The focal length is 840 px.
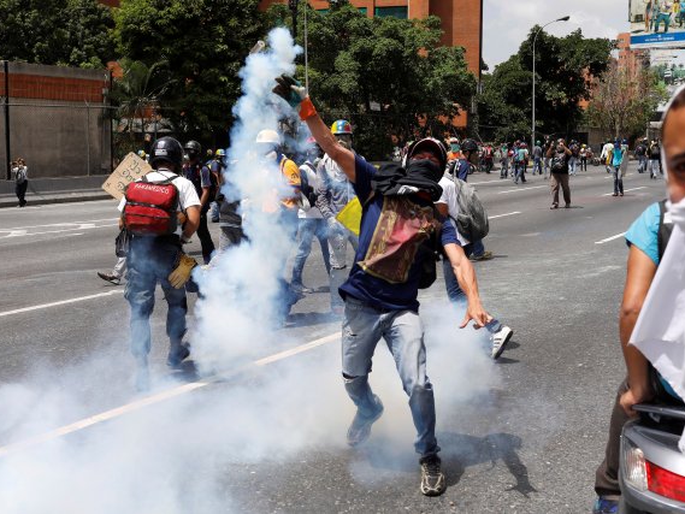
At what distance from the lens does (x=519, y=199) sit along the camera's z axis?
23451mm

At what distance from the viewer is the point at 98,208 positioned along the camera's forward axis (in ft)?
75.0

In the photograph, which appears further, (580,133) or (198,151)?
(580,133)

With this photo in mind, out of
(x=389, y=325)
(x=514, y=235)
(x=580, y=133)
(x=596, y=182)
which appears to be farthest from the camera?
(x=580, y=133)

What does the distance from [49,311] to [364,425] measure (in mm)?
5013

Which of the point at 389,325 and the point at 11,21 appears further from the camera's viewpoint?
the point at 11,21

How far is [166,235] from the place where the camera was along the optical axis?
5638mm

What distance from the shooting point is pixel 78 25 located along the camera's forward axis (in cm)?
4959

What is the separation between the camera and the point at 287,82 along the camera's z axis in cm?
405

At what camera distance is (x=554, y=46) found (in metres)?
62.6

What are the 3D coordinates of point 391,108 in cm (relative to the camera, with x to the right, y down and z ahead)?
(246, -738, 4203)

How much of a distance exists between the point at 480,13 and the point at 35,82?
44782 millimetres

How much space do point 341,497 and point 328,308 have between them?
4.54 m

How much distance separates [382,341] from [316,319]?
5.29ft

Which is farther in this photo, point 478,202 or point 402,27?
point 402,27

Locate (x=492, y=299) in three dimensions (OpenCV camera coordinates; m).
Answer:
(1.55, 0.43, 8.66)

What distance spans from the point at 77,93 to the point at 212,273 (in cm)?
2580

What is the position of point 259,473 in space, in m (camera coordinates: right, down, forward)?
(-0.41, 1.07, 4.18)

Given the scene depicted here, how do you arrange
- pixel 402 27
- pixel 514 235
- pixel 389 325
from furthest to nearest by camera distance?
1. pixel 402 27
2. pixel 514 235
3. pixel 389 325

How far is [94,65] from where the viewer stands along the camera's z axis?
46.7 meters

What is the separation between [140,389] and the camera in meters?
5.59

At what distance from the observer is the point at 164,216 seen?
5.43 m

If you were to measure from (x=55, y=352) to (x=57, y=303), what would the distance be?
85.5 inches
